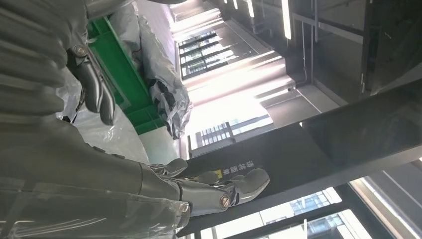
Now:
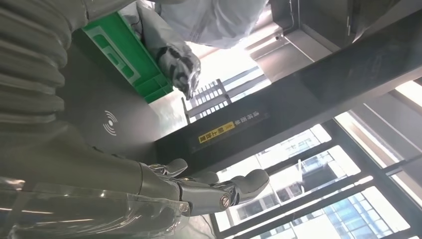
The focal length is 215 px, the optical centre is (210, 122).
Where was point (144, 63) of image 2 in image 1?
[136, 92]
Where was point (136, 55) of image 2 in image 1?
[129, 82]
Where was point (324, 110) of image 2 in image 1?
[333, 170]
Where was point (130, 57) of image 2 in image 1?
[122, 83]
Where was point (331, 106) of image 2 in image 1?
[341, 166]
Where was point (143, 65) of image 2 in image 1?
[135, 94]
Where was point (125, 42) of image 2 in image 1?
[119, 67]
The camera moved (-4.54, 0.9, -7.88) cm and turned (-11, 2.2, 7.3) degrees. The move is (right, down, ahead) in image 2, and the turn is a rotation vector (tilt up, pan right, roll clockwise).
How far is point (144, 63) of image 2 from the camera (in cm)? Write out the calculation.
In image 1: (136, 92)
Lens distortion: small
Corrected for the turn = (136, 92) rotated by (11, -2.2, -7.3) degrees = (117, 59)
Shift in x = 117 - 144 = -27 px
Pixels from centre = 117 - 210 = -93 px
Depth = (focal length * move right - pixels from centre * move ahead) / shift = (215 * (-4.54) - (-93) * (-7.88)) / (-27) = (-976.1 - 732.84) / (-27) = -1708.94 / (-27) = 63.3 cm
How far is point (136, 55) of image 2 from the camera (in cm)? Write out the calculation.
In image 1: (129, 82)
Lens distortion: small
Corrected for the turn = (129, 82) rotated by (11, -2.2, -7.3) degrees = (107, 48)
Shift in x = 107 - 136 = -29 px
Pixels from centre = 107 - 210 = -103 px
Depth = (focal length * move right - pixels from centre * move ahead) / shift = (215 * (-4.54) - (-103) * (-7.88)) / (-29) = (-976.1 - 811.64) / (-29) = -1787.74 / (-29) = 61.6 cm
